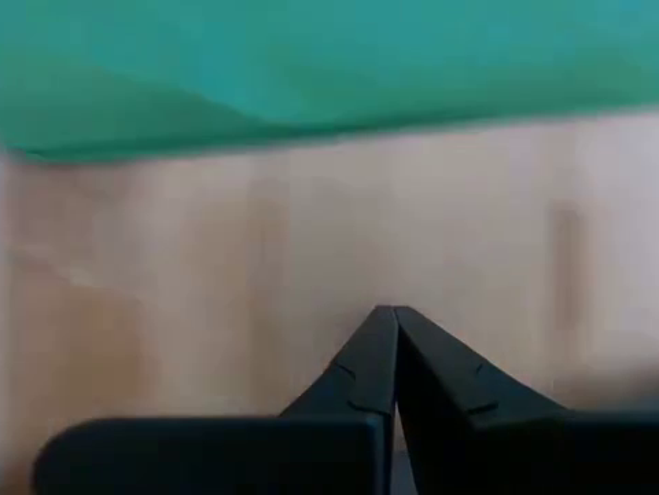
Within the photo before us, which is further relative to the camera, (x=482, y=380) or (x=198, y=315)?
(x=198, y=315)

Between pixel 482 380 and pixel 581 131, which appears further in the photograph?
pixel 581 131

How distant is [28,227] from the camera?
0.319 ft

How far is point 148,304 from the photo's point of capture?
0.100 meters

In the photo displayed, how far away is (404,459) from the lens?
0.349 ft

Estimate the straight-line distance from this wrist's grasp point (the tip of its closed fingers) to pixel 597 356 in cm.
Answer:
5.4

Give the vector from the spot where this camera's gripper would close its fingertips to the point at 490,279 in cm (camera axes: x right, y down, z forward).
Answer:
(2.3, -1.2, 0.0)

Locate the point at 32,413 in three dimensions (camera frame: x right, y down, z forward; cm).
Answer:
(-6.3, 3.5, 9.8)

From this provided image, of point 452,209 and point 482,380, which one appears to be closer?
point 482,380

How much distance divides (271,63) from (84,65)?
39 millimetres

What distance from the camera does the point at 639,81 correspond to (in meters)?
0.112

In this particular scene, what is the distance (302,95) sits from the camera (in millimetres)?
102

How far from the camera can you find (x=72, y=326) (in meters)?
0.099

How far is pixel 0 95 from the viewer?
0.311 feet

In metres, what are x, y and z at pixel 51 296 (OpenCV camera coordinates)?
(-0.059, 0.010, 0.098)

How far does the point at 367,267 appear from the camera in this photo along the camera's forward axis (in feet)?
0.347

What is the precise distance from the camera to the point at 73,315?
99 millimetres

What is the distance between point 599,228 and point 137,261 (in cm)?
11.4

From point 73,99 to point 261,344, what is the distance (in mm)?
66

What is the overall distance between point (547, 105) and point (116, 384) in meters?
0.122

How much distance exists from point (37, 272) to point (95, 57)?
47 mm

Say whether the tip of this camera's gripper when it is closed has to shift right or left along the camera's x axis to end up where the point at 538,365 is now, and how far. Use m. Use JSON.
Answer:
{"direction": "right", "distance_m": 0.037}

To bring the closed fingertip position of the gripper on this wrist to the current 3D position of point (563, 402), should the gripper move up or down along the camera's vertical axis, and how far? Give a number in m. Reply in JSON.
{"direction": "down", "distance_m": 0.020}

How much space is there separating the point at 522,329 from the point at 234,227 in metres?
0.075

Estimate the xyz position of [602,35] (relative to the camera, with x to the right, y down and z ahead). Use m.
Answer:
(0.071, -0.055, 0.110)
